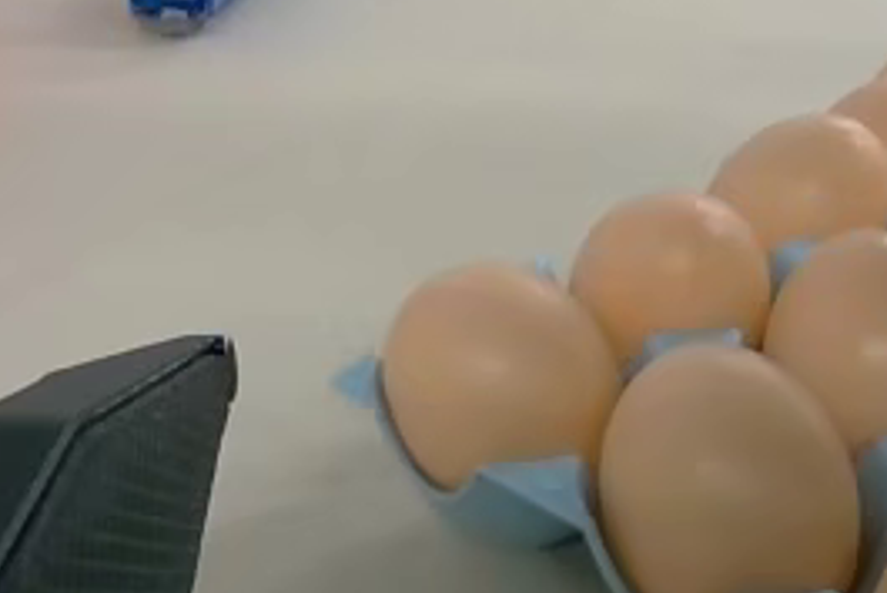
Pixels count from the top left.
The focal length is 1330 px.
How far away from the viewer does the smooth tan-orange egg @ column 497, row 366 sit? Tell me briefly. Maybe 7.9 inches.
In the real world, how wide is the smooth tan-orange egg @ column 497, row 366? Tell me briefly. Close to 1.4 inches.
